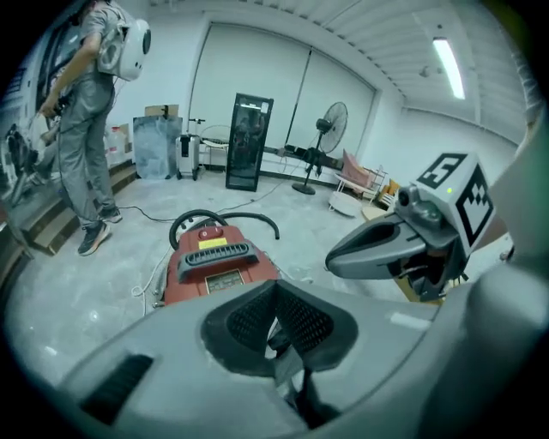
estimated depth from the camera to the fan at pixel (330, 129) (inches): 65.9
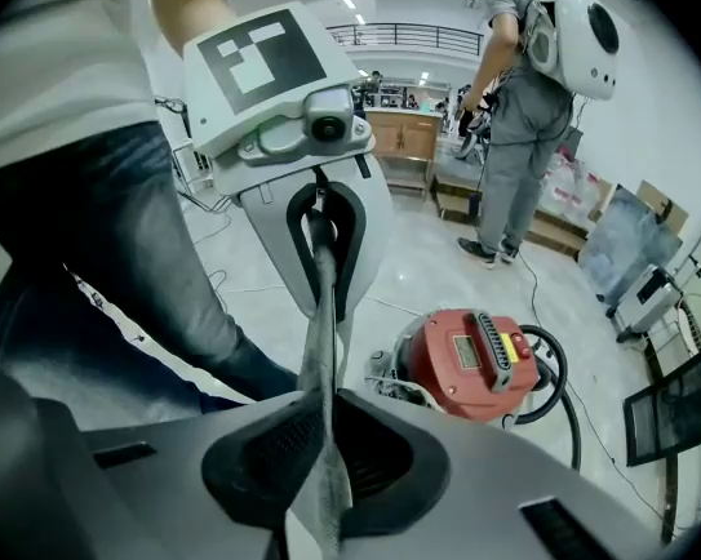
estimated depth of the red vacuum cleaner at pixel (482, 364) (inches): 11.1
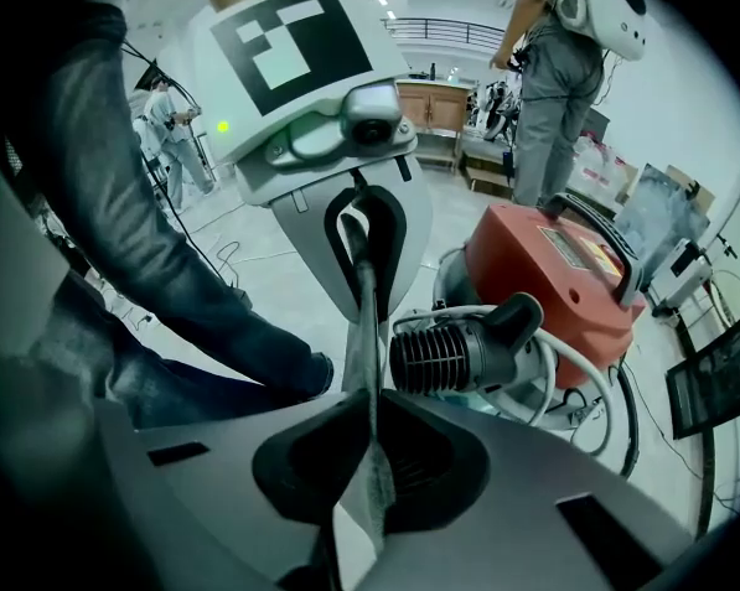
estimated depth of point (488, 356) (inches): 4.6
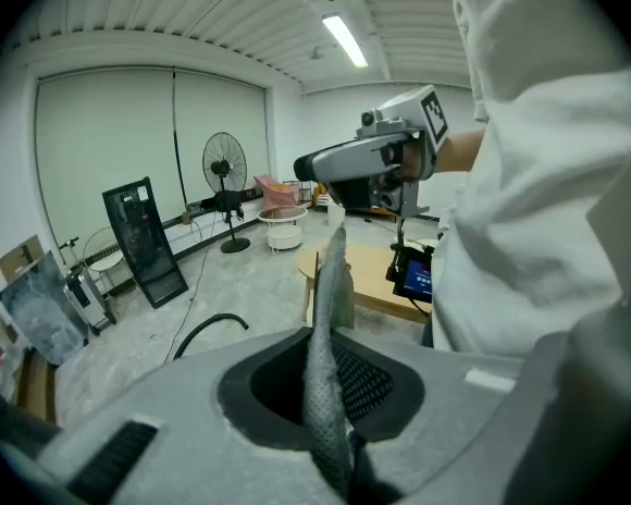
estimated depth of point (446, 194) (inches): 100.5
